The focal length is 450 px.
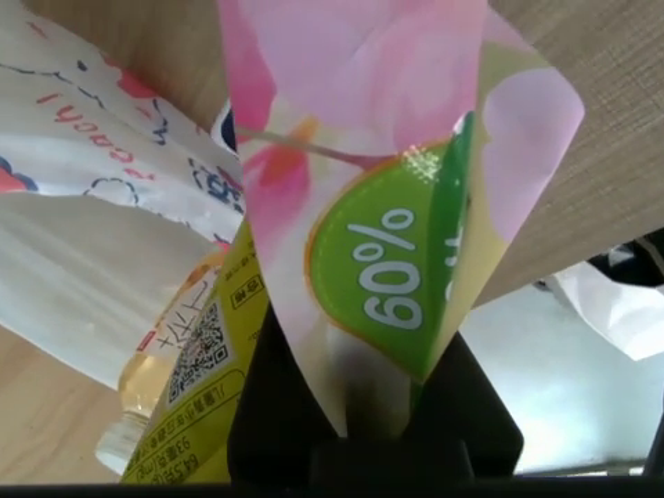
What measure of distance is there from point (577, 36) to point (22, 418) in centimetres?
73.6

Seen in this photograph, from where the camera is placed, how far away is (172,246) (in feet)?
1.237

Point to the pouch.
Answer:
[393, 235]

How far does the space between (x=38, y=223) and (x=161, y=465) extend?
0.998 feet

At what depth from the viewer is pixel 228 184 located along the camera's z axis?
0.881 ft

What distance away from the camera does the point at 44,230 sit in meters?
0.330

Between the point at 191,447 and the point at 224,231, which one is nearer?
the point at 191,447

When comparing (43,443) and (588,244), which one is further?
(43,443)

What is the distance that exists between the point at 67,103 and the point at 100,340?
18.4cm

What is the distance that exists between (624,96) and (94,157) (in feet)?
0.823

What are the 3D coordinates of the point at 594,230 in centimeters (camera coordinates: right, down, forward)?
(14.4, -1.0, 25.8)

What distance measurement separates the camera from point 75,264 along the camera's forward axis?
335mm

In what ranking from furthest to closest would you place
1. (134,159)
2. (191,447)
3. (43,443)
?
1. (43,443)
2. (134,159)
3. (191,447)

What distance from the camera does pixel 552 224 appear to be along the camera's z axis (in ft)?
0.862

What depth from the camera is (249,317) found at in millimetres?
107

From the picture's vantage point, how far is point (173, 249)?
0.378 metres

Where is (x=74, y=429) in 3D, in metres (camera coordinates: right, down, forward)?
(-0.373, 0.261, 0.622)

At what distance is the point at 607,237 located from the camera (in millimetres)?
258
